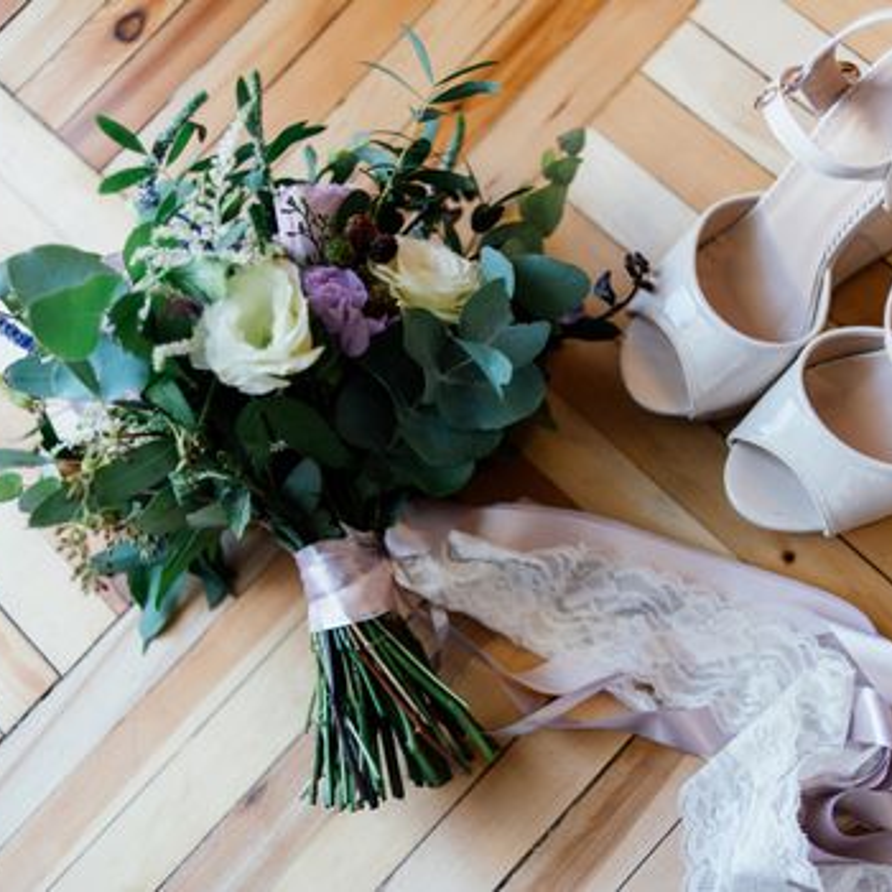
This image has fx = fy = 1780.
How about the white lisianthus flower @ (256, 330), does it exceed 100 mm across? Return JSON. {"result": false}
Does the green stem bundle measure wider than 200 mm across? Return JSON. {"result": false}
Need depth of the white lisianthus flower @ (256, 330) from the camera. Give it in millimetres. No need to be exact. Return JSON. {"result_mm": 886}
